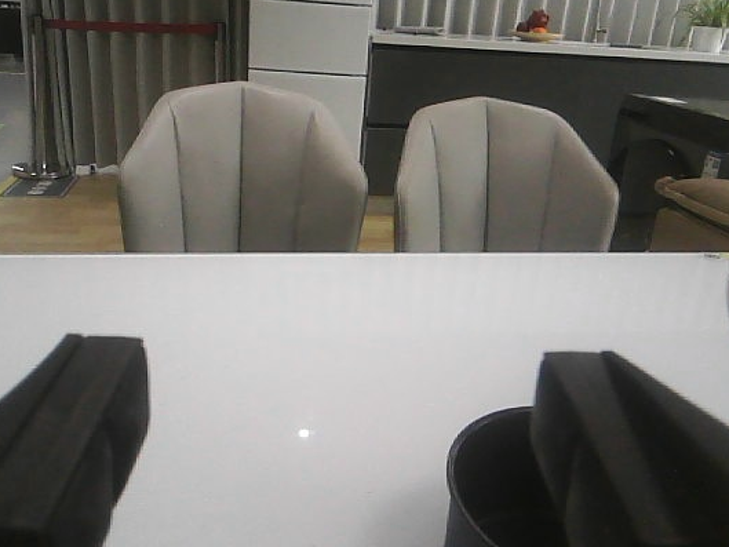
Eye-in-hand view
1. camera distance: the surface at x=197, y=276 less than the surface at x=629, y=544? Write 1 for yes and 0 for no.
0
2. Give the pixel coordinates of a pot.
x=496, y=496
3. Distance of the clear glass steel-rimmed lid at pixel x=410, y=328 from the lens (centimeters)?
Not visible.
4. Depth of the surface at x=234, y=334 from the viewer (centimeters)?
Approximately 73.1 cm.
